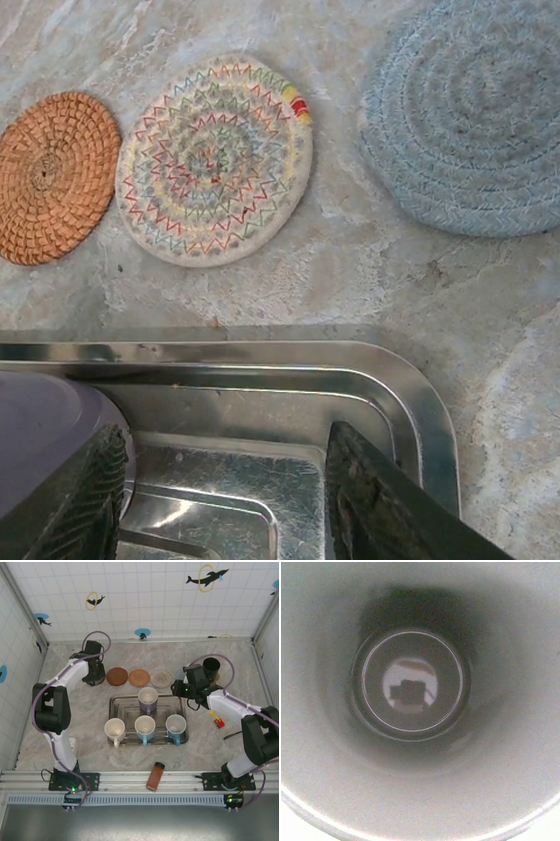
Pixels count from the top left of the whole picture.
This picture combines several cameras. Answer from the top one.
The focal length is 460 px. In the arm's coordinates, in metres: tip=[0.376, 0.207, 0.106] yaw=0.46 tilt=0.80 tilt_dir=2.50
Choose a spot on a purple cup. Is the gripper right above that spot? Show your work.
Purple cup: pixel (13, 432)
Spot straight below the gripper: (329, 421)
Gap right in the picture ≈ -0.088 m
Gap up in the picture ≈ -0.002 m
Picture right, in the arm's axes = (cos(yaw), sin(yaw)) = (cos(0.46), sin(0.46)) = (0.896, 0.444)
Picture up, in the arm's axes = (-sin(yaw), cos(yaw)) = (-0.444, 0.896)
Move = gap right · picture right + gap up · picture up = -0.088 · (0.896, 0.444) + (-0.002) · (-0.444, 0.896) = (-0.078, -0.041) m
Target = tip + move = (0.376, 0.207) + (-0.078, -0.041) = (0.298, 0.166) m
Distance to move = √((-0.078)² + (-0.041)²) = 0.088 m
Lined up (within 0.02 m)? 0.088 ≥ 0.02, so no
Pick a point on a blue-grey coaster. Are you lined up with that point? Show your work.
Blue-grey coaster: pixel (474, 116)
Spot straight below the gripper: (329, 421)
Gap right in the picture ≈ 0.063 m
Gap up in the picture ≈ 0.112 m
Picture right, in the arm's axes = (cos(yaw), sin(yaw)) = (cos(0.46), sin(0.46)) = (0.896, 0.444)
Picture up, in the arm's axes = (-sin(yaw), cos(yaw)) = (-0.444, 0.896)
Move = gap right · picture right + gap up · picture up = 0.063 · (0.896, 0.444) + 0.112 · (-0.444, 0.896) = (0.007, 0.128) m
Target = tip + move = (0.376, 0.207) + (0.007, 0.128) = (0.383, 0.335) m
Distance to move = √(0.007² + 0.128²) = 0.128 m
Lined up (within 0.02 m)? 0.128 ≥ 0.02, so no
